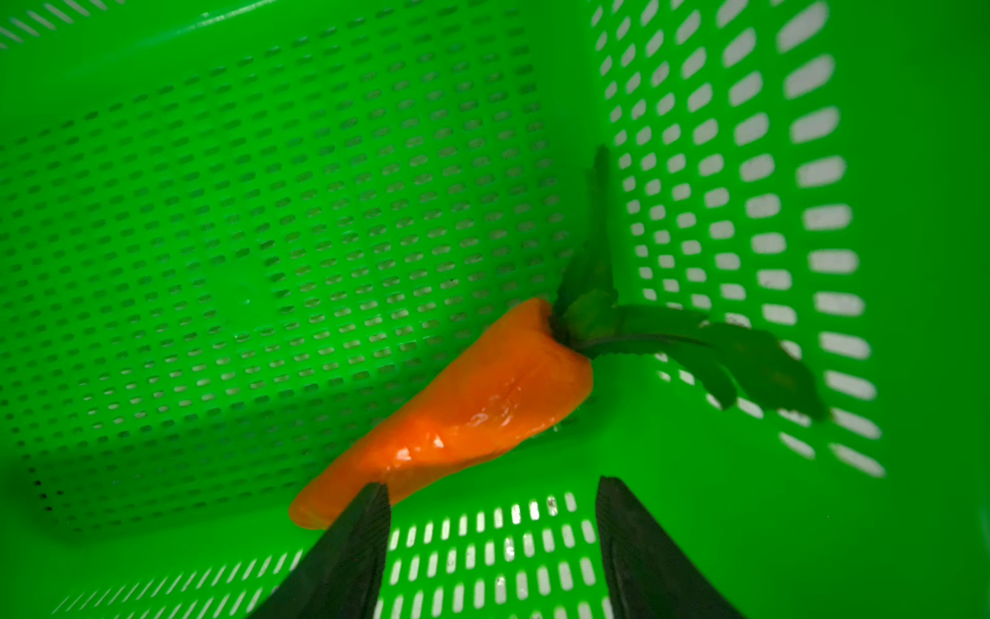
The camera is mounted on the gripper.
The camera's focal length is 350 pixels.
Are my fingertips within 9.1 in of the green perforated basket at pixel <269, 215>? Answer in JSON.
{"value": true}

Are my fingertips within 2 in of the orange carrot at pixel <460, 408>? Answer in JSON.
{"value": true}

